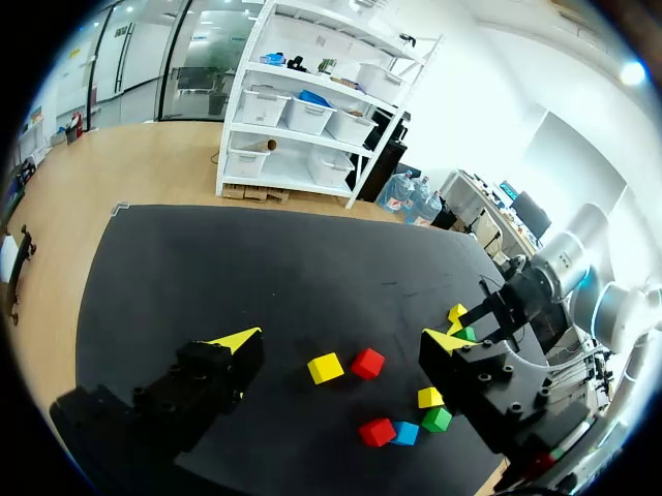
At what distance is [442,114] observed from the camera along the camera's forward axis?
6.568ft

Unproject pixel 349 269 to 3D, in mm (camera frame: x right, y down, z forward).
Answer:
(15, 30, 397)

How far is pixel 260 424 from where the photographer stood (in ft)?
0.58

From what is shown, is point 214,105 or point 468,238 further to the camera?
point 214,105

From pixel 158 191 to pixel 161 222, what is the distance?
147.4 centimetres

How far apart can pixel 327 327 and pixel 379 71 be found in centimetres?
152.2

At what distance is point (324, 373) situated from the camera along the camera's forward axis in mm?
226

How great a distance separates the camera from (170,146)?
157.8 centimetres

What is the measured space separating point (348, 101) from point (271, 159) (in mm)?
845

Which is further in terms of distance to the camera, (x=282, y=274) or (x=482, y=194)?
(x=482, y=194)

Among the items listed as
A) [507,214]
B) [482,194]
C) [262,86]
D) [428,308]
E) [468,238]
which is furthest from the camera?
[482,194]

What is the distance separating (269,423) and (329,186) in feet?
5.76

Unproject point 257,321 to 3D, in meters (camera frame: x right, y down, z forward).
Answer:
(-0.111, 0.091, 0.262)

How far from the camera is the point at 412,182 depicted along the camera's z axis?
2129 millimetres

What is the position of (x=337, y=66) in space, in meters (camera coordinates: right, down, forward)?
(-0.025, -1.412, 1.203)

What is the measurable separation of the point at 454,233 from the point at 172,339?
2.845 feet

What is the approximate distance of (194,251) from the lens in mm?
282

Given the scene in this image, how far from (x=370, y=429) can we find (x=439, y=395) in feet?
0.41

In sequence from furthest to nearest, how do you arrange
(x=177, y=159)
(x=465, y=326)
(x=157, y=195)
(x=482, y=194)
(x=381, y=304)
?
(x=482, y=194) > (x=177, y=159) > (x=157, y=195) > (x=381, y=304) > (x=465, y=326)

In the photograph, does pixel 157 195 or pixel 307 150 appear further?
pixel 307 150

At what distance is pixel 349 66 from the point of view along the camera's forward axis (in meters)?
1.22

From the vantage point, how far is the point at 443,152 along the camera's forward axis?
7.964 feet

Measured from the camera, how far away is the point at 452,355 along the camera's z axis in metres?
0.07
